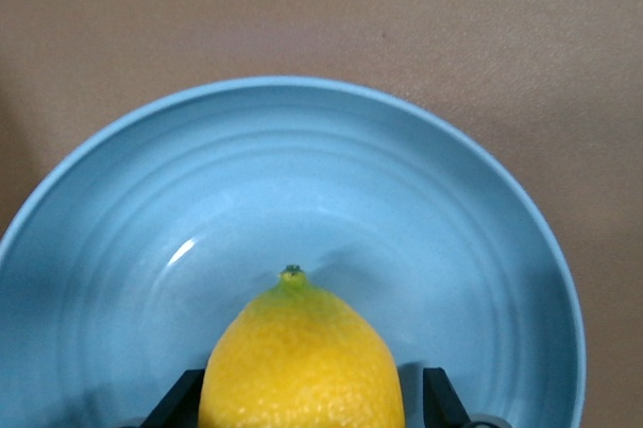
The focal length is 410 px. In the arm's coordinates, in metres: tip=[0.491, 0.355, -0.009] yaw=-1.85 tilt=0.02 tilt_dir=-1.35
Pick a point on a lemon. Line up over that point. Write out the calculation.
Lemon: at (301, 393)
Where the gripper would land: (315, 377)
Gap right in the picture ≈ -0.001 m
Gap up in the picture ≈ 0.028 m (as if seen from straight overhead; perspective puts the point's pixel below the landing spot)
Picture right, in the arm's axes = (cos(yaw), sin(yaw)) = (cos(-1.85), sin(-1.85)) = (-0.276, -0.961)
Picture up, in the arm's axes = (-sin(yaw), cos(yaw)) = (0.961, -0.276)
Move = gap right * picture right + gap up * picture up = -0.001 * (-0.276, -0.961) + 0.028 * (0.961, -0.276) = (0.027, -0.007) m
New position = tip + move = (0.491, 0.355) + (0.027, -0.007) = (0.518, 0.348) m
Distance to move = sqrt(0.027^2 + (-0.007)^2) = 0.028 m
Already lined up (within 0.02 m)? 0.028 >= 0.02, so no
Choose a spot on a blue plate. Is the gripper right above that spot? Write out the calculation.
Blue plate: at (225, 183)
Where the gripper would land: (315, 377)
Gap right in the picture ≈ -0.029 m
Gap up in the picture ≈ 0.078 m
Picture right, in the arm's axes = (cos(yaw), sin(yaw)) = (cos(-1.85), sin(-1.85)) = (-0.276, -0.961)
Picture up, in the arm's axes = (-sin(yaw), cos(yaw)) = (0.961, -0.276)
Move = gap right * picture right + gap up * picture up = -0.029 * (-0.276, -0.961) + 0.078 * (0.961, -0.276) = (0.083, 0.006) m
New position = tip + move = (0.491, 0.355) + (0.083, 0.006) = (0.574, 0.361) m
Distance to move = sqrt(0.083^2 + 0.006^2) = 0.083 m
Lined up (within 0.02 m)? 0.083 >= 0.02, so no
